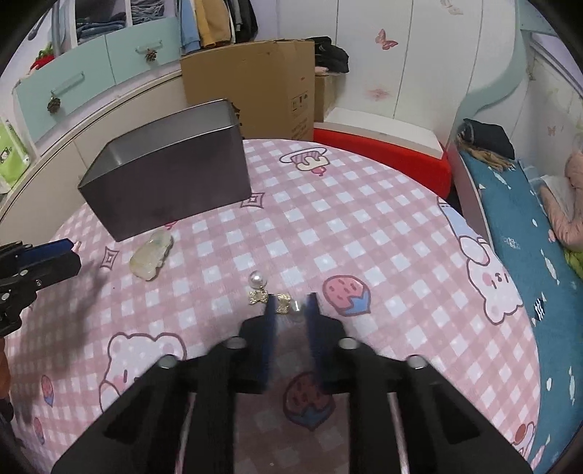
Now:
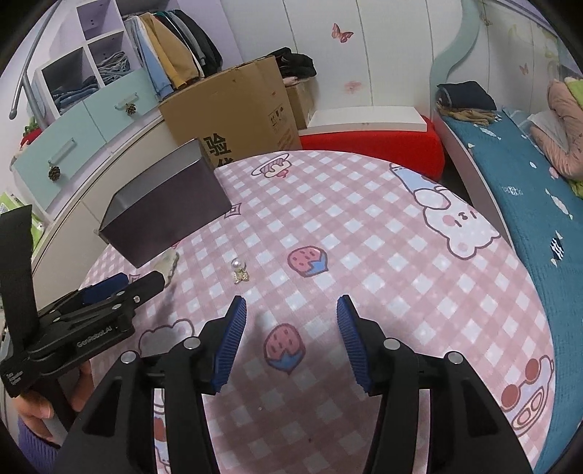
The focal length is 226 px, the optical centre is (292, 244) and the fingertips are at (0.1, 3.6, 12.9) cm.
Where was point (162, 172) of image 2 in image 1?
[178, 129]
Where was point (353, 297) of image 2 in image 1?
[393, 349]
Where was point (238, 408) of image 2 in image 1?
[243, 461]
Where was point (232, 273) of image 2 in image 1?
[247, 288]
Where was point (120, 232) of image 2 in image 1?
[106, 191]
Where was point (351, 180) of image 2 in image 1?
[399, 204]
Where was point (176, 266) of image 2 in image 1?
[168, 255]
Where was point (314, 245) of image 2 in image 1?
[356, 276]
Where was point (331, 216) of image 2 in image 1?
[377, 244]
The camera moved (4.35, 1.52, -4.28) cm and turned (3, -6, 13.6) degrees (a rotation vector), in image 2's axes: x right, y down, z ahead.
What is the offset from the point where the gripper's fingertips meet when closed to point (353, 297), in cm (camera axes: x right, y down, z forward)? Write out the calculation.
Same point in image 1: (393, 349)
Lens distortion: too large to triangulate
Depth by eye ~ 14.3 cm
Right of the camera ~ 4.0 cm
Down from the camera ~ 3.5 cm
From the fingertips = (right, down, depth) - fingertips = (4.0, 3.5, 14.3) - (0.1, 3.6, 12.9) = (3.9, -0.1, 1.4) cm
If I closed now, would that point be between the fingertips? maybe
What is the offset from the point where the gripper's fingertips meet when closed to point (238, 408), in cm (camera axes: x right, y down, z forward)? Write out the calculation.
Same point in image 1: (243, 461)
Lens distortion: too large to triangulate
Depth by eye ~ 11.2 cm
Right of the camera ~ -3.4 cm
Down from the camera ~ 10.4 cm
From the fingertips = (right, down, depth) - fingertips = (-3.4, 10.4, 11.2) - (0.1, 3.6, 12.9) = (-3.5, 6.8, -1.7) cm
If I closed now, would that point be between the fingertips? no
